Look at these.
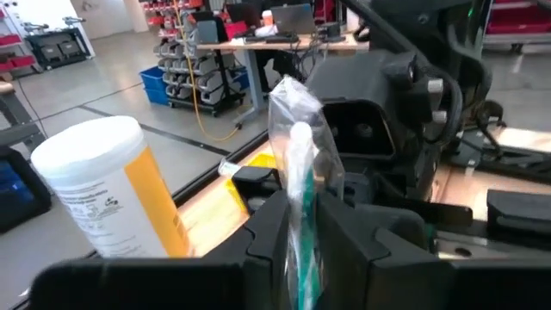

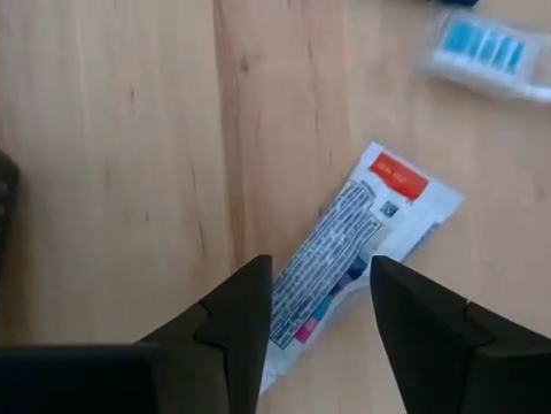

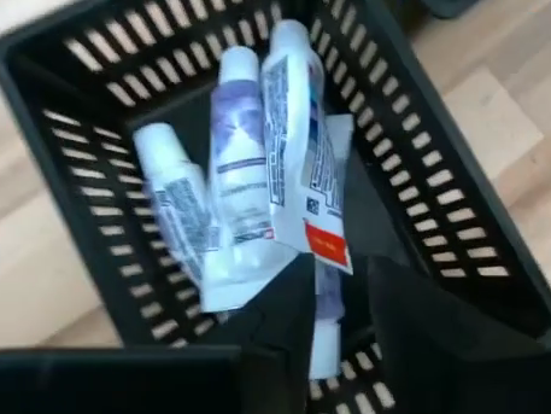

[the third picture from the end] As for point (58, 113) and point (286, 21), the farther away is point (58, 113).
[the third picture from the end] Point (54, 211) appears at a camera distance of 6.7 feet.
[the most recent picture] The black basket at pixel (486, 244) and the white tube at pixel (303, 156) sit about 0.2 feet from each other.
